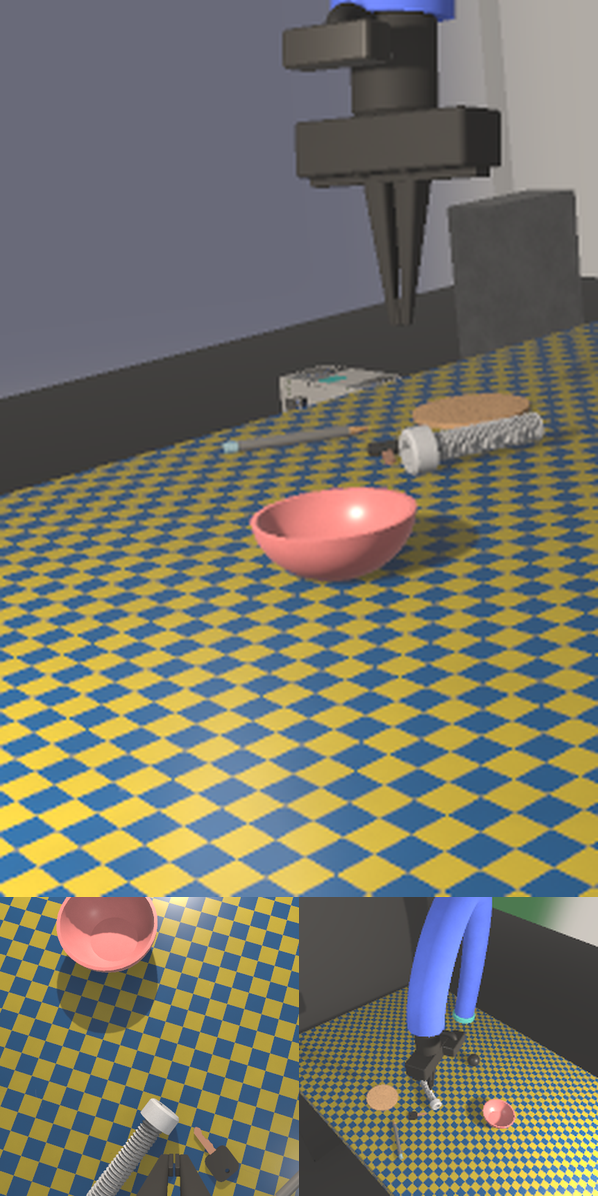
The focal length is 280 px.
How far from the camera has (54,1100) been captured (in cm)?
26.5

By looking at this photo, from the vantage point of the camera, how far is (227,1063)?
0.254 meters

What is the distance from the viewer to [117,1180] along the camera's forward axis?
0.227 m

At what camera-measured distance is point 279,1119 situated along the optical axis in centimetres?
24.2

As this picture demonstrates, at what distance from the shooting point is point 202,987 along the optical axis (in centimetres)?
26.6

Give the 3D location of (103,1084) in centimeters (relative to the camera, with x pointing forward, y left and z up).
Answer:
(26.3, 4.1, -3.5)

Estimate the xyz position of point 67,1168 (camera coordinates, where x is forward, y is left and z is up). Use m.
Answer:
(0.256, 0.071, -0.108)

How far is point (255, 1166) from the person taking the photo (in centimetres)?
23.9

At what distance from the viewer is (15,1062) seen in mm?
274

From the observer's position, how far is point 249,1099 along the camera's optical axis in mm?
247

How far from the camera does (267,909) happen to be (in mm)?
271

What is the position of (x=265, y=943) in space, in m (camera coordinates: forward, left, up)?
(0.266, -0.116, 0.103)
